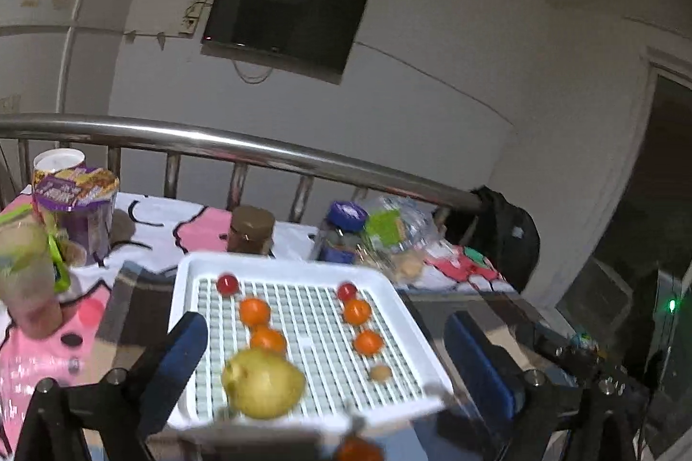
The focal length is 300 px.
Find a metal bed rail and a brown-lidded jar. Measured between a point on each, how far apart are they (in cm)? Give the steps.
Metal bed rail: pixel (114, 132), depth: about 45.2 cm
Brown-lidded jar: pixel (251, 231), depth: about 43.5 cm
Difference in the image plane: about 36.2 cm
Depth difference = 45.2 - 43.5 = 1.7 cm
Distance = sqrt(difference in the image plane^2 + depth difference^2) = sqrt(36.2^2 + 1.7^2) = 36.2 cm
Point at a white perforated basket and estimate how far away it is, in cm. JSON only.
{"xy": [299, 290], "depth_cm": 42.1}
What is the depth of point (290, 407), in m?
0.219
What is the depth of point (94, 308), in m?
0.264
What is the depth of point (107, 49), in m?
0.961
